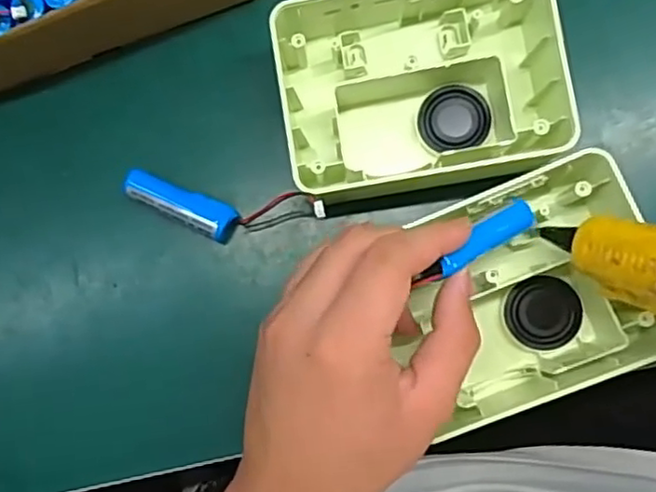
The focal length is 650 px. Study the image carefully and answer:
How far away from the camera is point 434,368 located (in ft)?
0.966

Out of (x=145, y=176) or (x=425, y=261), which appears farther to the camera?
(x=145, y=176)

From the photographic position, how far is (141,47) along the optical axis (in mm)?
392

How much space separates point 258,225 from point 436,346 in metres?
0.135

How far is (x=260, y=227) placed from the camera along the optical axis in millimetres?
381

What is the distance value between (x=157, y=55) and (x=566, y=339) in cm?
28.5

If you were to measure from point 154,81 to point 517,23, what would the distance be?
211 millimetres

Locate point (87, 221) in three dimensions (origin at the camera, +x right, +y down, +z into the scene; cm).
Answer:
(-14.7, -1.5, 37.9)

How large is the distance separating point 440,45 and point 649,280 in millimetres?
174

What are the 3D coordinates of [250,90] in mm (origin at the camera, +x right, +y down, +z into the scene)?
(-48, -92, 385)

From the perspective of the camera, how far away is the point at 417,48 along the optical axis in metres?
0.381

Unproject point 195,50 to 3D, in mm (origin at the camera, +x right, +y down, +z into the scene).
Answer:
(-82, -118, 388)

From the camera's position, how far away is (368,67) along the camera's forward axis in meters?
0.381

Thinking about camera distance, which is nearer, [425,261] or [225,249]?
[425,261]

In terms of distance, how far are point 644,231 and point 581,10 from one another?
155 mm

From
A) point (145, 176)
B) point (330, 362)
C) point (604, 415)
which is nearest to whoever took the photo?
point (330, 362)

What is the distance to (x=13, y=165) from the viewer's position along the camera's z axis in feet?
1.228

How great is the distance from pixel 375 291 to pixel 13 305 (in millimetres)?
246

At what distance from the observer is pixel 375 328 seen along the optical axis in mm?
263

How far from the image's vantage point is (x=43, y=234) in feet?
1.236

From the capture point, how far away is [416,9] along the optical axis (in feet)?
1.244

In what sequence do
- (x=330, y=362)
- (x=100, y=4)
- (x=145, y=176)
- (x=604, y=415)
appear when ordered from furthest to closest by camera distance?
1. (x=604, y=415)
2. (x=145, y=176)
3. (x=100, y=4)
4. (x=330, y=362)
